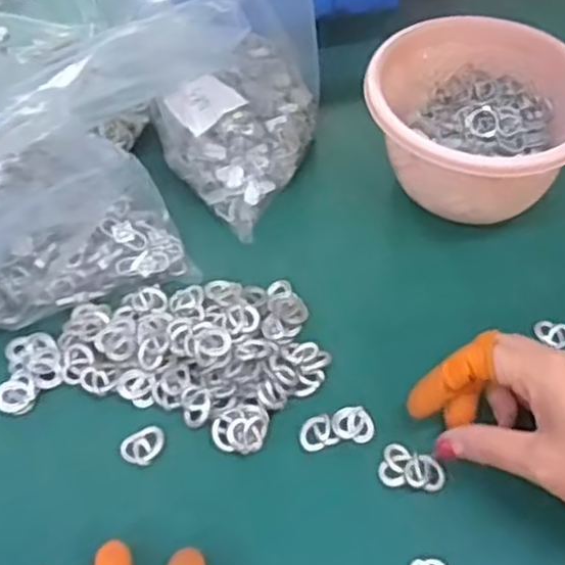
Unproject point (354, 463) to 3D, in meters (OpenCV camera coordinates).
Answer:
(0.039, 0.093, 0.407)

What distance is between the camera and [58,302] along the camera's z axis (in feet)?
1.52

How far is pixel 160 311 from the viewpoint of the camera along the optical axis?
18.04 inches

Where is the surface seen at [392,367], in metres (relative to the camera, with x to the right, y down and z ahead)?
(0.064, 0.048, 0.439)

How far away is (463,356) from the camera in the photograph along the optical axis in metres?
0.38

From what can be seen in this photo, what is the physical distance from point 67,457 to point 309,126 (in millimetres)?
269

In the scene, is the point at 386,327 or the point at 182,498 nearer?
the point at 182,498

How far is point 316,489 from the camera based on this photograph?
15.76 inches

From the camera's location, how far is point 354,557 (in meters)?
0.38

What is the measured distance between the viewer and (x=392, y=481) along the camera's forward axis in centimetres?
39.9

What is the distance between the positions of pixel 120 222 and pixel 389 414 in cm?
20.1

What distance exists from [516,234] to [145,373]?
253 mm

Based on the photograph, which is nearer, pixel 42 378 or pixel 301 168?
pixel 42 378

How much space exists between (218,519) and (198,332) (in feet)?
0.32

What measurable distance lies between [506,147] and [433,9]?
0.24 meters

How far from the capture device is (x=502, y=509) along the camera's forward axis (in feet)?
1.28

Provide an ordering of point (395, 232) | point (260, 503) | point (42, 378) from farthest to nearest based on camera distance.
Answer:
point (395, 232) → point (42, 378) → point (260, 503)

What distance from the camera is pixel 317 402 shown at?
428 mm

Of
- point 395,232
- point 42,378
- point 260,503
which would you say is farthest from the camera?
point 395,232

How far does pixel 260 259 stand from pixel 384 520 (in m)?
0.18

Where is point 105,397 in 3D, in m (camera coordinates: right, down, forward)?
(-0.094, 0.060, 0.433)

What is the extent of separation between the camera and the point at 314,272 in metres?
0.48

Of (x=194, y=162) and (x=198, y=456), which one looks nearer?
(x=198, y=456)
